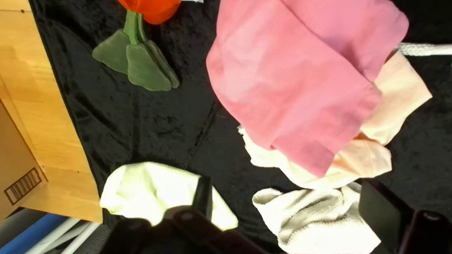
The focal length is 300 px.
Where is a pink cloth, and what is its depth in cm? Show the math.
Position in the image: (292, 90)
Edges: (216, 37), (380, 98)
Span in pixels = √((380 − 216)² + (98 − 37)²) = 175 px
Physical span ≈ 17.7 cm
Depth = focal length × physical span / span in pixels = 300 × 17.7 / 175 = 30.3 cm
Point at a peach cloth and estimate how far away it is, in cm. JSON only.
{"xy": [363, 159], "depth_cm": 36.2}
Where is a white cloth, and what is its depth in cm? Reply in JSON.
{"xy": [149, 187], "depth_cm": 51.0}
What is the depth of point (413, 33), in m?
0.333
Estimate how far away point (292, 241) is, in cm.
46.5
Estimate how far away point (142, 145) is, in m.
0.524
